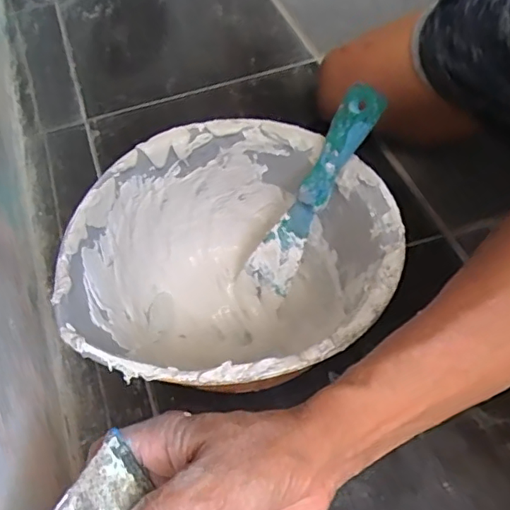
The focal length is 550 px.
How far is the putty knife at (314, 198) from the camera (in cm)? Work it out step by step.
Opposite edges: (369, 85), (261, 286)
Real size across the view ≈ 17.8 cm
Size in the image = √((369 − 261)² + (286 − 85)²) = 228 px
Distance from the camera = focal length × real size ÷ size in the image = 550 × 17.8 ÷ 228 = 42.9 cm
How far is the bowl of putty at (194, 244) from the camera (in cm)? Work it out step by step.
Opposite edges: (57, 256), (404, 256)
Real size across the view ≈ 27.3 cm
Size in the image = 404 − 57 = 347 px
Distance from the camera = focal length × real size ÷ size in the image = 550 × 27.3 ÷ 347 = 43.3 cm
